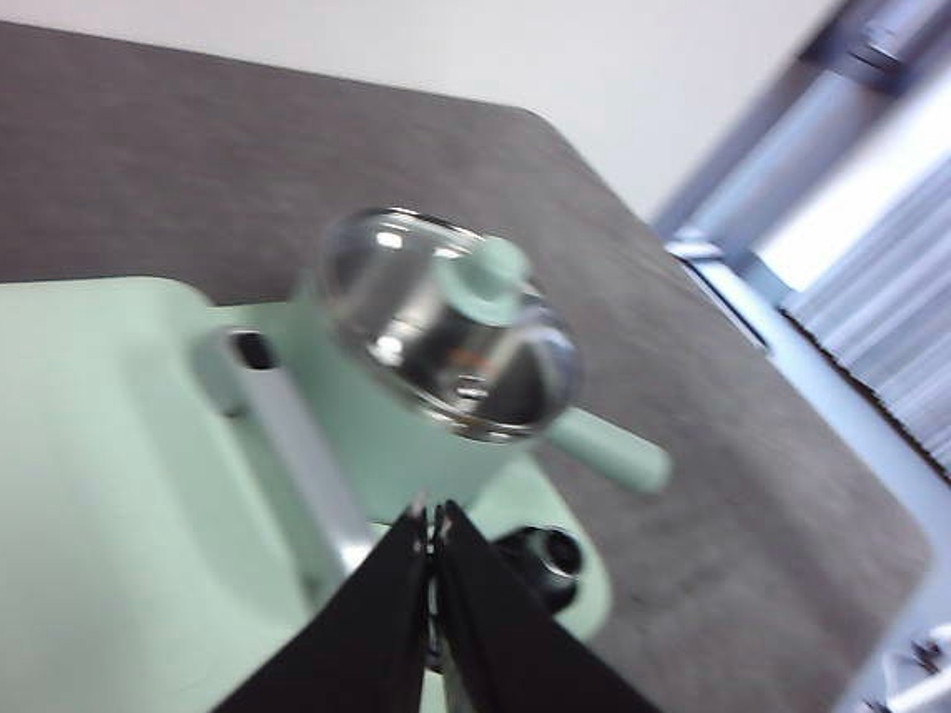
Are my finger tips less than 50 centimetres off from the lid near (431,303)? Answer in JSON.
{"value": true}
